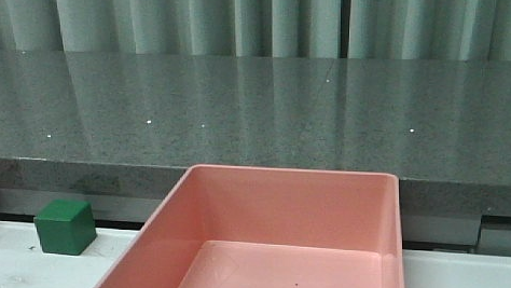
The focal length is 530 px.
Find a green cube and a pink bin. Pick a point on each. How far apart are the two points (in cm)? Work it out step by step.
Green cube: pixel (66, 231), depth ≈ 63.0 cm
Pink bin: pixel (244, 242), depth ≈ 65.2 cm
Offset in the image plane ≈ 20.9 cm
Depth offset = 65.2 - 63.0 = 2.2 cm
Total distance = √(offset in the image plane² + depth offset²) = √(20.9² + 2.2²) = 21.0 cm
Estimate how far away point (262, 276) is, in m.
0.589
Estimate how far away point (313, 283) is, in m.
0.578
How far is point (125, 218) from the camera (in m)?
0.691
